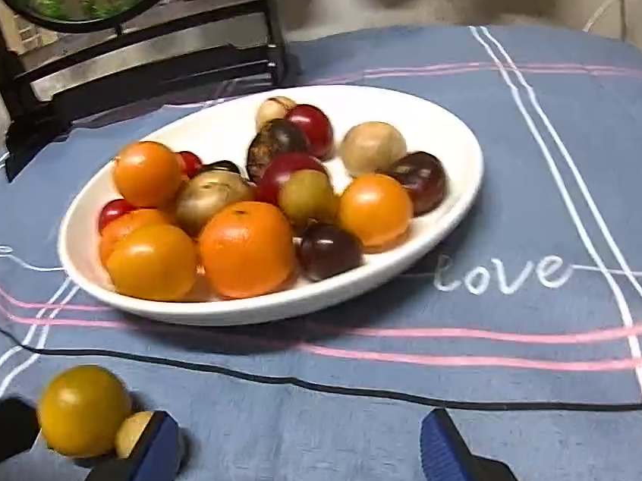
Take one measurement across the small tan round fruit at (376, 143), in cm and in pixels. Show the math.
True size ≈ 4.0 cm
Edge pixels: (341, 159), (401, 133)
Size in pixels = √((401 − 341)² + (159 − 133)²) = 65 px
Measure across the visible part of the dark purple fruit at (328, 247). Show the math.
True size ≈ 2.6 cm
Edge pixels: (298, 259), (355, 237)
Size in pixels = √((355 − 298)² + (259 − 237)²) = 61 px
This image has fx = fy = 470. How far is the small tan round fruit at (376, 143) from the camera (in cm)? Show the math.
Distance from the camera = focal length × true size / size in pixels = 470 × 4.0 / 65 = 28.9 cm
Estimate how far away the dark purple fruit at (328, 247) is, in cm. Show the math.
Distance from the camera = focal length × true size / size in pixels = 470 × 2.6 / 61 = 20.0 cm
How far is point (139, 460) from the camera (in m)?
0.093
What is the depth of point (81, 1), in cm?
39.7
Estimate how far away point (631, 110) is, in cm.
28.1
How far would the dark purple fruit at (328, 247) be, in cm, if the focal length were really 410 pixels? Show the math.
Distance from the camera = focal length × true size / size in pixels = 410 × 2.6 / 61 = 17.5 cm
